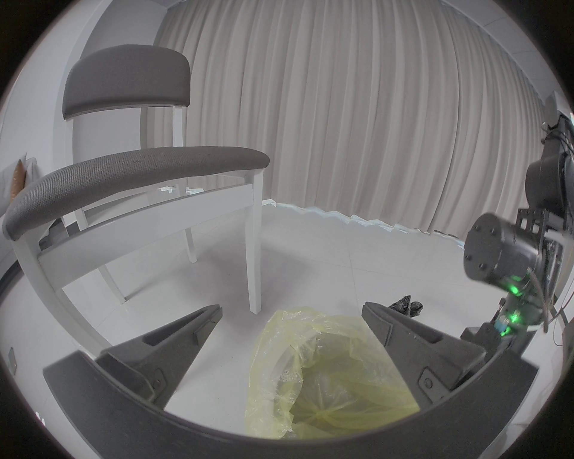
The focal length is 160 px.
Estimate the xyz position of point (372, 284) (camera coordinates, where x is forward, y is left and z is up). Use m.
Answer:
(0.607, -0.370, -0.236)

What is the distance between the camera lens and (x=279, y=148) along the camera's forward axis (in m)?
1.22

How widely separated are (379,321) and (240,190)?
0.25m

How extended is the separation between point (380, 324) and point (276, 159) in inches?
54.43

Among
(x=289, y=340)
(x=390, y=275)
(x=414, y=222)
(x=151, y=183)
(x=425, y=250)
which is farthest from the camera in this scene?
(x=414, y=222)

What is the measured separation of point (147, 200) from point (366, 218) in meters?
2.12

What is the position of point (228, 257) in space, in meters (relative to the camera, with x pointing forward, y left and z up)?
(0.673, 0.272, -0.122)

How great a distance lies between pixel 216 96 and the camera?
43.29 inches

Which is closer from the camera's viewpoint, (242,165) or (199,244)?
(242,165)

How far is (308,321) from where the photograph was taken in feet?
0.66

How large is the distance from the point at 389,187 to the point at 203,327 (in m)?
1.44

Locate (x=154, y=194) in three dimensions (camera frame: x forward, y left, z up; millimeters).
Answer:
(1396, 1521, 410)

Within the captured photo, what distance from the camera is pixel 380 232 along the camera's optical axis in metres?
1.12

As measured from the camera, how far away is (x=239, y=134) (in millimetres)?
1233

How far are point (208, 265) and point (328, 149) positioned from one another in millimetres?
1156

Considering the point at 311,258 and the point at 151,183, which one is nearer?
the point at 151,183

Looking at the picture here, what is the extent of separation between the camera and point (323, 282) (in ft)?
1.97

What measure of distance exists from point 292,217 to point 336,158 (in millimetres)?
582

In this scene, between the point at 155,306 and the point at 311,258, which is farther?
the point at 311,258

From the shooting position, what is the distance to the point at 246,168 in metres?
0.21

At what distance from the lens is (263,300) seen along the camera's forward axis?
1.624ft

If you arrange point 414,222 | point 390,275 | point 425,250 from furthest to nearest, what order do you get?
point 414,222 → point 425,250 → point 390,275

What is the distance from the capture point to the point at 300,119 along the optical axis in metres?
1.08
